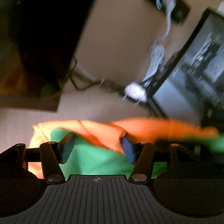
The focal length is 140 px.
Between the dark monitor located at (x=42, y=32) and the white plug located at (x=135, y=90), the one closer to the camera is the dark monitor.
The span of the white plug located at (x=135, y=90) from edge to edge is 5.1 cm.
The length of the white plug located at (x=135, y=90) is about 7.4 cm.
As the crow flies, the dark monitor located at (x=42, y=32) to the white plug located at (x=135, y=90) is 36.5 cm.
